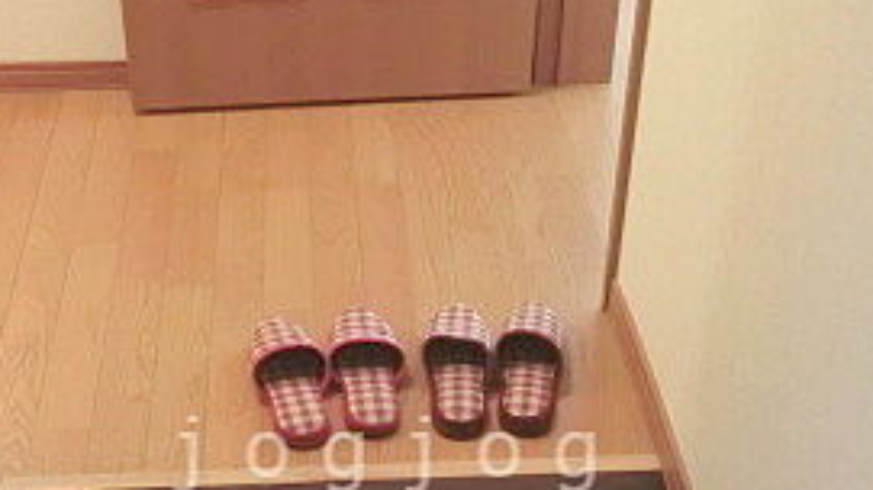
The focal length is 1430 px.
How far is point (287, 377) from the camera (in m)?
1.921
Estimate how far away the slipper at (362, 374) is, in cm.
197.6
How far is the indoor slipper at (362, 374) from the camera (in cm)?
197.6
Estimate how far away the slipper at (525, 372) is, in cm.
198.2
